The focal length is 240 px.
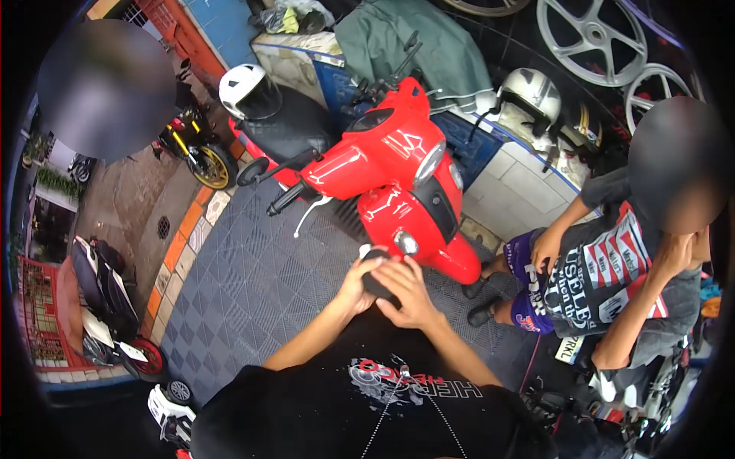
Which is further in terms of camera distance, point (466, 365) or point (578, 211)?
point (578, 211)

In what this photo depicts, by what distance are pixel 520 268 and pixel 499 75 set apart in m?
0.899

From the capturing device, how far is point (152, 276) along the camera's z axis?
1.806 metres

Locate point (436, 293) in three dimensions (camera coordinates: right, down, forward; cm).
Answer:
(44.4, 41.0, 145.4)

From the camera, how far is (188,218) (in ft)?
5.980

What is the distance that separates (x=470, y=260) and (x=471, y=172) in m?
0.502

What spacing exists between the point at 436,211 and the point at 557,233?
15.34 inches

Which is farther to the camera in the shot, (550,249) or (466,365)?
(550,249)

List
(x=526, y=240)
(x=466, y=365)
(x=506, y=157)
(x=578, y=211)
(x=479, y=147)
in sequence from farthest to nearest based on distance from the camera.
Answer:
(x=479, y=147), (x=506, y=157), (x=526, y=240), (x=578, y=211), (x=466, y=365)

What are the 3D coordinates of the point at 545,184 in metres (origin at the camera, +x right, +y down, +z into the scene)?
(0.741, -0.190, 0.772)

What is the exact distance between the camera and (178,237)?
1.804m

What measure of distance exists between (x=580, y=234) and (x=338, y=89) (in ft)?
4.516

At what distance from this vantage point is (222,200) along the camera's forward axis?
1.786m

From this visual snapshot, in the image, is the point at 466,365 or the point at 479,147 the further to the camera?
the point at 479,147

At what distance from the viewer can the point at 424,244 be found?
99.9 centimetres

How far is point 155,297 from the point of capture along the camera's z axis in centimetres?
174.9

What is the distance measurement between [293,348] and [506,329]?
4.793ft

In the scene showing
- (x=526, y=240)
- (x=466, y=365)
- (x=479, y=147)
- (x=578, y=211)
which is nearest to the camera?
(x=466, y=365)

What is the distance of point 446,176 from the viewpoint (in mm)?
724

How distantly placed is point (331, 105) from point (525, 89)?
3.831 ft

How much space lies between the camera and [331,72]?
3.528 ft

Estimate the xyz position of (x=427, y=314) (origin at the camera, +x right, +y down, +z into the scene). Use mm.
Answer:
(113, 163, 428)

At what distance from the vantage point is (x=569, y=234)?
1.606ft
